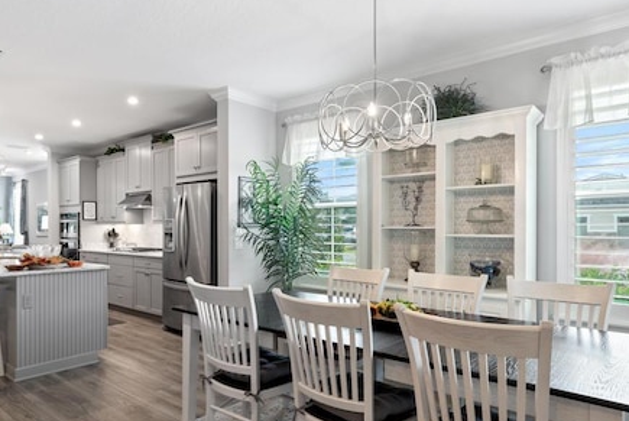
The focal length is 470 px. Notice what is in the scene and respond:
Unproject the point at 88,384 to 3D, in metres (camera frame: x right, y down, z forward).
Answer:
(-1.80, 1.38, 3.53)

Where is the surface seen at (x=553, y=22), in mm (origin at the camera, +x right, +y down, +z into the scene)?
(1647, -1304, 3598)

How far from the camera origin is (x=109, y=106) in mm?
5346

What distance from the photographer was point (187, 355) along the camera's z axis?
2784 millimetres

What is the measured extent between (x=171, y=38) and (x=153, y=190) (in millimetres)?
3270

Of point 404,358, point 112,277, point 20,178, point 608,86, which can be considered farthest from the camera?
point 20,178

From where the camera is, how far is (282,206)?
481 cm

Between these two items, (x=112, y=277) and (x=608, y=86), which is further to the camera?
(x=112, y=277)

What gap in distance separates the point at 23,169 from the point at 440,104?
9.94 m

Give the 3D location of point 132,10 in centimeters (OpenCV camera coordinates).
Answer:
(-121, -131, 310)

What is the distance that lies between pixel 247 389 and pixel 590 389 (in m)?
1.47

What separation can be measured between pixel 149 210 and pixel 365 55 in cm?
462

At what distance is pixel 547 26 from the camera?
367 cm

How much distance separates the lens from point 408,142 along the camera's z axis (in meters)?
2.79

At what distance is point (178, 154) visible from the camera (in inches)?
222

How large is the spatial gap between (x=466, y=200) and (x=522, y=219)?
584mm

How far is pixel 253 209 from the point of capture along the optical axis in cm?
483

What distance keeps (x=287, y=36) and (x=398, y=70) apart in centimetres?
130

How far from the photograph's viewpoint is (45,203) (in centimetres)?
972

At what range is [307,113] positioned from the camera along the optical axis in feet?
16.7

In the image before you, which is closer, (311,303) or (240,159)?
(311,303)

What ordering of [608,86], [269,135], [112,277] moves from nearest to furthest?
[608,86] < [269,135] < [112,277]
